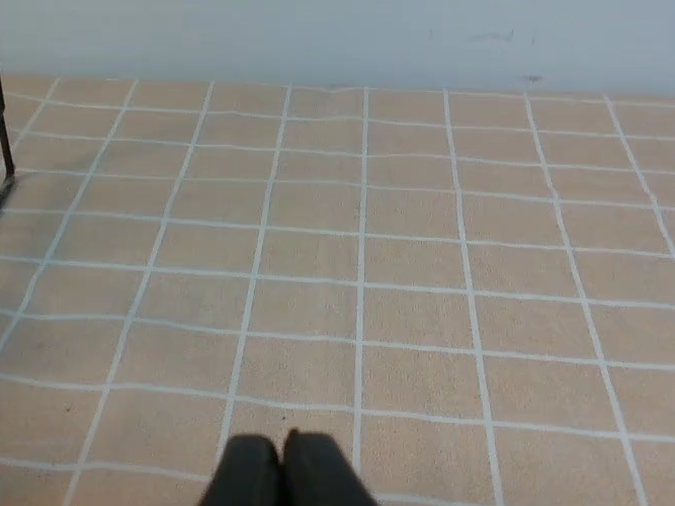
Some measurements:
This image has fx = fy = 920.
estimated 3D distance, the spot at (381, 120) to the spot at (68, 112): 18.9 centimeters
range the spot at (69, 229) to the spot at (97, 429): 13.9 centimeters
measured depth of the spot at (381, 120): 56.2 centimeters
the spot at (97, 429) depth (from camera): 33.1 centimeters
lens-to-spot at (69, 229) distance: 43.8 centimeters
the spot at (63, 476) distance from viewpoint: 31.1 centimeters
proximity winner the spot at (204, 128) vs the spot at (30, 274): the spot at (30, 274)
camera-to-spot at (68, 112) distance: 54.0 centimeters
